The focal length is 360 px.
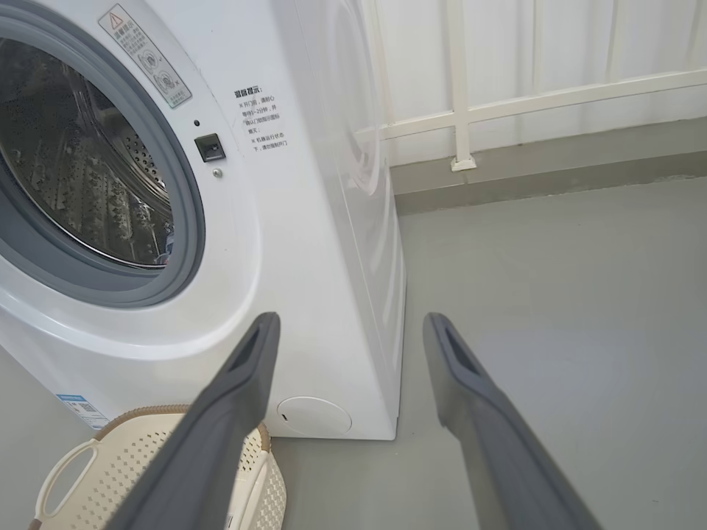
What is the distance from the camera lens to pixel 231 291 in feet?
1.289

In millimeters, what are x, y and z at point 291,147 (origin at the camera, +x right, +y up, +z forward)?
(-47, 89, 272)

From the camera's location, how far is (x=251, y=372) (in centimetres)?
7.3

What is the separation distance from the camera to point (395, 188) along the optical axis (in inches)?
41.55

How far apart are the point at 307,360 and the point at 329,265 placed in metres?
0.143

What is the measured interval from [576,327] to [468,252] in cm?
30.2

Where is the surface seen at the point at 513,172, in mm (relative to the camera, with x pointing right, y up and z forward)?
(436, 252, 1005)

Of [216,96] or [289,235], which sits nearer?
[216,96]

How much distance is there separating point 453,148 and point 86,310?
0.994m

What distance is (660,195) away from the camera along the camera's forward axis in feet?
2.936

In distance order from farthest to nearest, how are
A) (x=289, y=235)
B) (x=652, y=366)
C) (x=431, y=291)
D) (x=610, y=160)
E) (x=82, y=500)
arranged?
(x=610, y=160), (x=431, y=291), (x=652, y=366), (x=82, y=500), (x=289, y=235)

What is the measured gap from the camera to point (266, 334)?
8.5 centimetres

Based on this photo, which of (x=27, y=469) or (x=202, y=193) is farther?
(x=27, y=469)

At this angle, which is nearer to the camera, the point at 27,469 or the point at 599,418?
the point at 599,418

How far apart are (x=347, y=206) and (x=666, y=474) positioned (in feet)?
1.551

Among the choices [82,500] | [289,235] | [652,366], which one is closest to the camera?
[289,235]

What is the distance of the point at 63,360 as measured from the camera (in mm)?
498

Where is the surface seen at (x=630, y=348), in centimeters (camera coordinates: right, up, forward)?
(42.2, -12.8, 56.0)

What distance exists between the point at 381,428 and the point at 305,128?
391mm

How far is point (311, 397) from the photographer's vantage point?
0.462 m

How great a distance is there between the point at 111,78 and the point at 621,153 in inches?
44.35

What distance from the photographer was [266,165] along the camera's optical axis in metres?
0.284

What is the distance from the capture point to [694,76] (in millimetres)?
880
